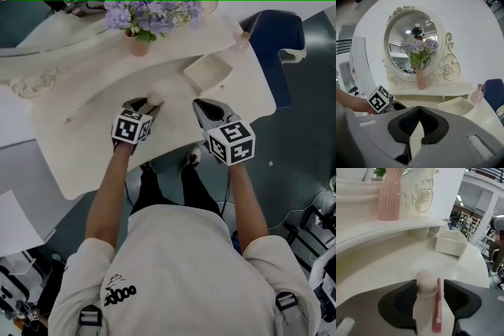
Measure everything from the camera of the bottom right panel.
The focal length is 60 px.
1. how far is the thin pink stick seen at <437, 309> from the drawer seen at <449, 247> in real life
Give it in millimeters. Don't use digits.
one hundred eighty-one millimetres
2. How far away does the drawer seen at <449, 247> sit from the point where this was shot, in millimeters? Don't use digits.
two hundred six millimetres
3. Please determine how far apart the spot at pixel <483, 274> and the spot at pixel <397, 249> are. Give it in millimeters. Don't use digits.
three hundred twenty millimetres
4. Is the thin pink stick seen at <437, 309> nearer the camera than the spot at pixel <469, 277>, or is it the reverse?
the thin pink stick seen at <437, 309>
5. Is the spot at pixel <457, 249> nearer than 83 millimetres to the camera or not? Write 1 for yes and 0 for no.
0
6. So how far away from us is the spot at pixel <378, 218> in this picture, in millimeters? Don't use digits.
one hundred thirty-six millimetres
7. Length of the straight line joining the spot at pixel <457, 249> and the spot at pixel <378, 218>, in millimeters? Don't use digits.
two hundred forty-eight millimetres
8. closest to cam between the spot at pixel <483, 274> and the spot at pixel <442, 229>?
the spot at pixel <483, 274>
